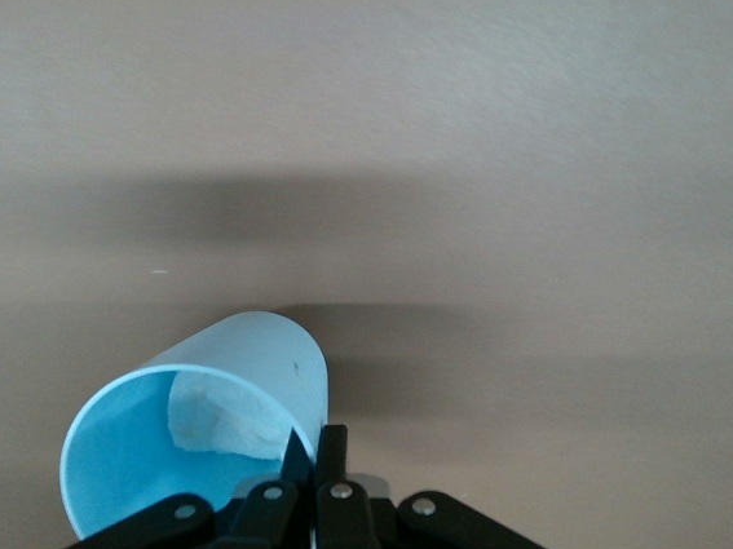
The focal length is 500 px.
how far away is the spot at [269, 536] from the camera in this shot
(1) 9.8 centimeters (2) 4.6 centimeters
1
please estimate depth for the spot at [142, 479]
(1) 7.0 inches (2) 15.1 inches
1
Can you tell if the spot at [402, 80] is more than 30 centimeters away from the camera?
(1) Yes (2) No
2
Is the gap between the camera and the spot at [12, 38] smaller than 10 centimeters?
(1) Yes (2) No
2
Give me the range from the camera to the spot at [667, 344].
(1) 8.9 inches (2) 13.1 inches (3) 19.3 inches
1
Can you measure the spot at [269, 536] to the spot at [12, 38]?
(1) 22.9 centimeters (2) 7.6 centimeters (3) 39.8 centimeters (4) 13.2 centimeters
1
